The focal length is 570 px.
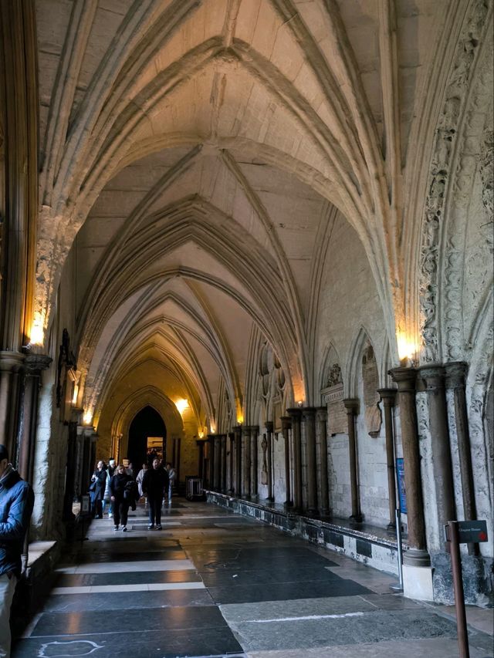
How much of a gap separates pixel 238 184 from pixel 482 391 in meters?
6.34

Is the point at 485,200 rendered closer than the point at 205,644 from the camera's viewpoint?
No

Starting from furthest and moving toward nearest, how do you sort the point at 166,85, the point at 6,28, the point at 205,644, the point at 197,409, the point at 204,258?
the point at 197,409, the point at 204,258, the point at 166,85, the point at 6,28, the point at 205,644

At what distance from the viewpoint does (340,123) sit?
7.11 meters

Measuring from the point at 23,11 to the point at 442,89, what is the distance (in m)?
4.22

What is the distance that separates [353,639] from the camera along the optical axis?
412 centimetres

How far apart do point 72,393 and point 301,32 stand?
24.9ft

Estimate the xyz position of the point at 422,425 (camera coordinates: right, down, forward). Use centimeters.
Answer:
(190, 104, 615)

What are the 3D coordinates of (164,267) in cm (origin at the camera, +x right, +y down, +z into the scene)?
(-198, -149, 1370)

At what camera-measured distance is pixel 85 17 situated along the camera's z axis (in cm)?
555

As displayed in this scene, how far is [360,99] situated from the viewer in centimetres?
677

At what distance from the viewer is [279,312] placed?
12078 mm

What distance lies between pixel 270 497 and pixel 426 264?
9828mm

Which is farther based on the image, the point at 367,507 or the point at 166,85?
the point at 367,507

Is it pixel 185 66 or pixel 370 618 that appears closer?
pixel 370 618

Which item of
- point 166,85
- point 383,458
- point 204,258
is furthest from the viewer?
point 204,258

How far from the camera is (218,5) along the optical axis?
6.59m

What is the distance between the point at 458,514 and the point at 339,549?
2.94 m

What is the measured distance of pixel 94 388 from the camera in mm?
17312

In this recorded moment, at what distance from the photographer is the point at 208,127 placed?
344 inches

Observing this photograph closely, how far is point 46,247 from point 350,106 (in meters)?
3.94

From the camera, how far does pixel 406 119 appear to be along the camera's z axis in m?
6.63

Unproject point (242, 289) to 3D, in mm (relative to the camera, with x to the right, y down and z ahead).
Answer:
(-99, -920, 13289)
